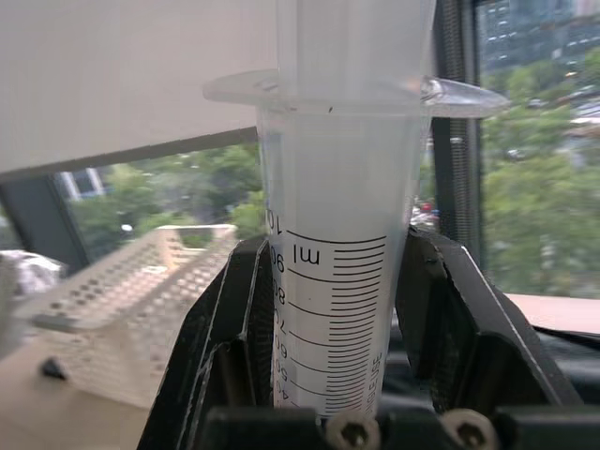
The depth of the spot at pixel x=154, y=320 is 38 centimeters.
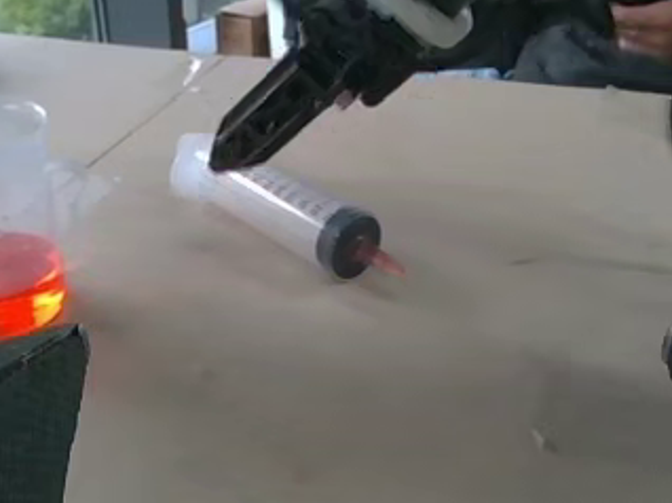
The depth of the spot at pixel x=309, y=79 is 38 centimeters.
